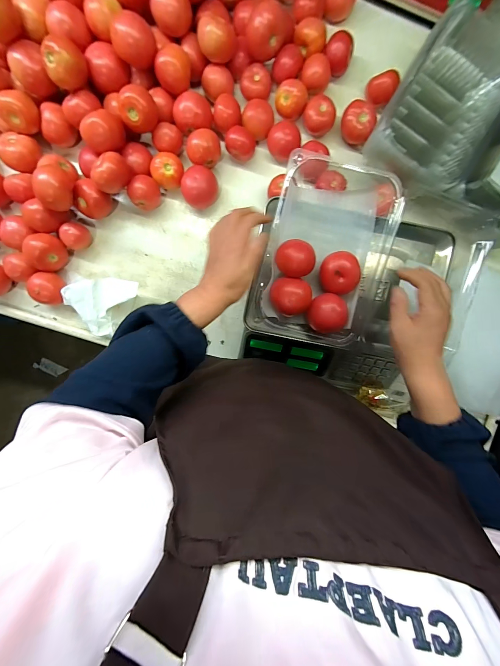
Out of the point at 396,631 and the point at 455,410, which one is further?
the point at 455,410

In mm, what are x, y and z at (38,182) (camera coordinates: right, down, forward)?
(-381, -272, 493)

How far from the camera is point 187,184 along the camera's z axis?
55.6 cm

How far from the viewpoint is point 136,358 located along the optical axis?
0.332 meters

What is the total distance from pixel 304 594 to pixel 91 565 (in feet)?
0.398

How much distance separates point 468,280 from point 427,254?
0.077 metres

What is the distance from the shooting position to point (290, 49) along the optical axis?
542 millimetres

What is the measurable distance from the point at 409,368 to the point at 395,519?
206mm

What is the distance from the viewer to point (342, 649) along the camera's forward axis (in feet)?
0.455

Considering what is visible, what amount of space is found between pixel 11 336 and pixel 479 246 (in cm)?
188.1

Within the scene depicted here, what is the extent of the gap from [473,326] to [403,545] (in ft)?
2.048

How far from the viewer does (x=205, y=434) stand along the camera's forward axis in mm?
233

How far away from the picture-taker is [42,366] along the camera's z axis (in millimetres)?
1394

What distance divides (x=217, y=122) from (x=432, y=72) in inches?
17.35

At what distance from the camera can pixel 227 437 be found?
0.767 ft

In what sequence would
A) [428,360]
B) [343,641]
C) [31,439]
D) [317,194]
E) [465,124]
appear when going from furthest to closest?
[465,124]
[317,194]
[428,360]
[31,439]
[343,641]

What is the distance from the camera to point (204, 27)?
0.494 m

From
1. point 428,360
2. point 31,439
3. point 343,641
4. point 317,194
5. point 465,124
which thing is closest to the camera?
point 343,641

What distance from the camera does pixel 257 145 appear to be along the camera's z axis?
1.960 ft

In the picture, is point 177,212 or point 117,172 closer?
point 117,172

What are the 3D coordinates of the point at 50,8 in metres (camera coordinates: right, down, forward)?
(-0.350, -0.569, 0.480)

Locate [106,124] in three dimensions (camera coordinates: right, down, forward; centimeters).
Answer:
(-26.3, -38.2, 50.2)
